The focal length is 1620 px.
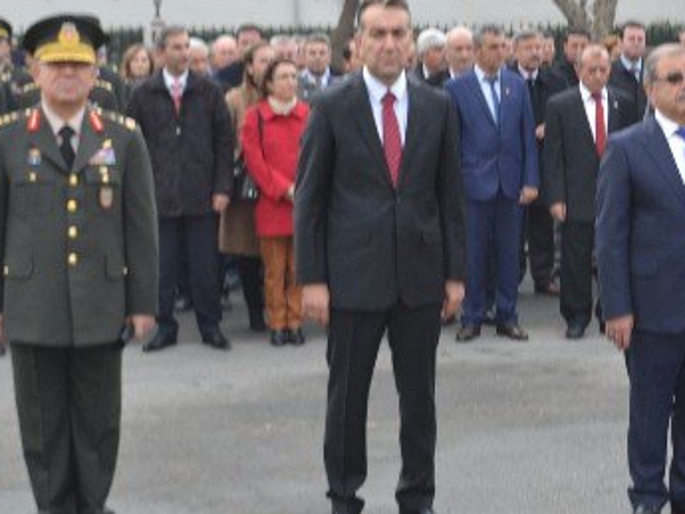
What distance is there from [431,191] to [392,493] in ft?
5.06

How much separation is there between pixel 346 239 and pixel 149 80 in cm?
510

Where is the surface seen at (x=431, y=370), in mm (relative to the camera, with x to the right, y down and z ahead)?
(364, 462, 6613)

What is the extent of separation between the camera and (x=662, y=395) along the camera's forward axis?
6.60 m

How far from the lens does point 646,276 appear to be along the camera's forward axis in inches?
257

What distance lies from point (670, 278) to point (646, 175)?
0.42m

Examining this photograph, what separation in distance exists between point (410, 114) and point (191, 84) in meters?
4.87

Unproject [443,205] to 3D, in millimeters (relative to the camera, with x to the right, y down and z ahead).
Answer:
(408, -208, 6543)

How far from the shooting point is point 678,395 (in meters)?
6.69

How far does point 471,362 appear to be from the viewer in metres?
10.3

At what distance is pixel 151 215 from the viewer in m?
6.34

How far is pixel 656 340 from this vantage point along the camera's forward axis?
21.5 feet

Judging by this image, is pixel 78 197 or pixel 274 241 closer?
pixel 78 197

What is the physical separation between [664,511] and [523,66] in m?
7.03

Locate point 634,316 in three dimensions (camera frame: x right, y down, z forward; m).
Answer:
(1.19, 0.24, 6.59)

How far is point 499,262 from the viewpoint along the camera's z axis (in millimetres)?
11226

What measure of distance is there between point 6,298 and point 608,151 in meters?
2.46

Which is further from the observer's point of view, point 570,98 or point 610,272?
point 570,98

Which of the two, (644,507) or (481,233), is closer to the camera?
(644,507)

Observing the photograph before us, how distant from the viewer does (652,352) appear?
6572 millimetres

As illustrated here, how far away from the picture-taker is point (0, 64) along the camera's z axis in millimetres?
11356
